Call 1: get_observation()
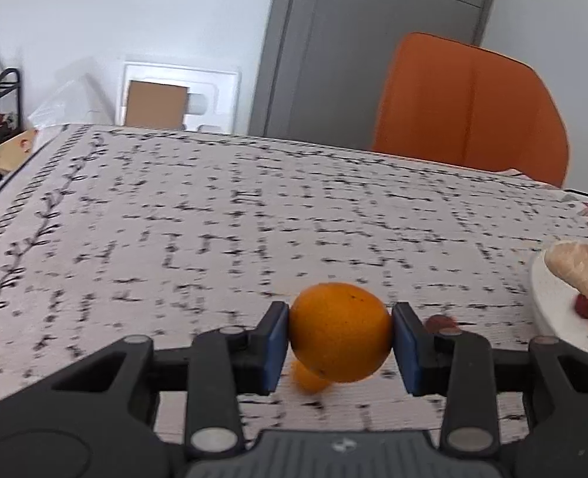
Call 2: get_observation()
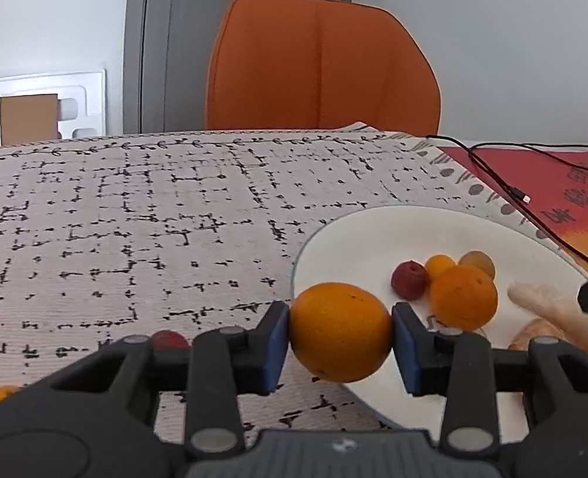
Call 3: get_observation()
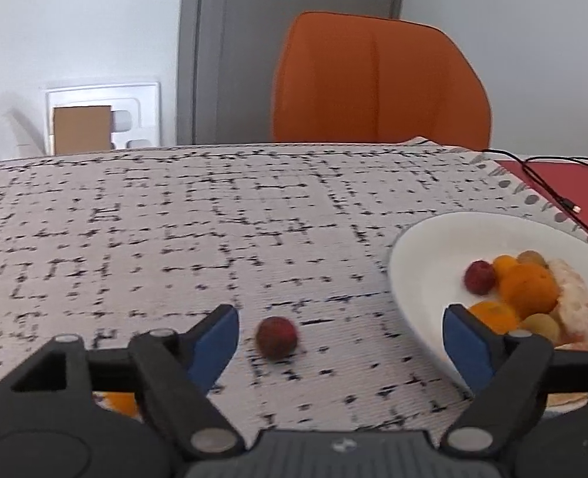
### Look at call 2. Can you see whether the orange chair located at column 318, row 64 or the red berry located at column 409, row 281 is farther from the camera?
The orange chair.

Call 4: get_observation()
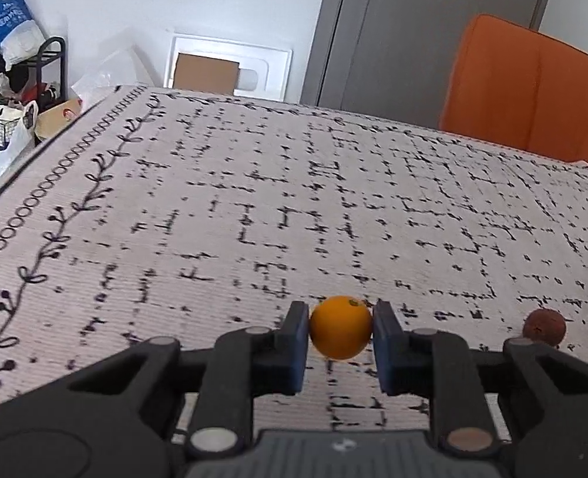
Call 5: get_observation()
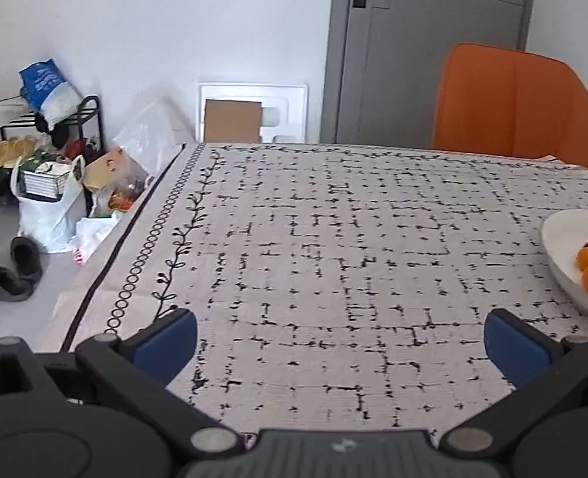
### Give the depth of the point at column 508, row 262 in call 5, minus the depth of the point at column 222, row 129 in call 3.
-1284 millimeters.

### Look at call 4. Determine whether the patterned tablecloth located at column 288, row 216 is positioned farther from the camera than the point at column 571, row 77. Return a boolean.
False

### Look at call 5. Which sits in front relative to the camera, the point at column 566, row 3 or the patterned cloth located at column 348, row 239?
The patterned cloth located at column 348, row 239.

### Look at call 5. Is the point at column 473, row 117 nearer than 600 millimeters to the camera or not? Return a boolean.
False

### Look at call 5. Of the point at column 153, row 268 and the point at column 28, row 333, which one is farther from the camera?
The point at column 28, row 333.

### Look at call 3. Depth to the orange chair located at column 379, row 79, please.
808 millimeters.

